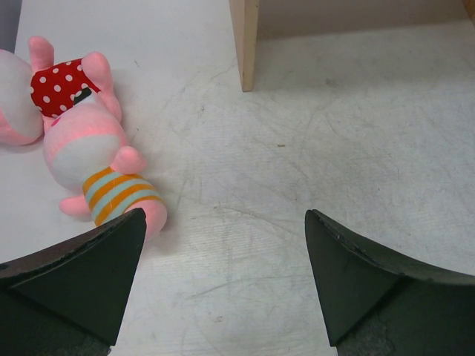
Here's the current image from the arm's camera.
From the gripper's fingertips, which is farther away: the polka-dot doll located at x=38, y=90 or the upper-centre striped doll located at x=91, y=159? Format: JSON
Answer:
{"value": "polka-dot doll"}
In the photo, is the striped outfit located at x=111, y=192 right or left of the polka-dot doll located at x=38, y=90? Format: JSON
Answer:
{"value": "right"}
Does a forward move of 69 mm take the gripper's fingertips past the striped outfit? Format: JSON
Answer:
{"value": false}
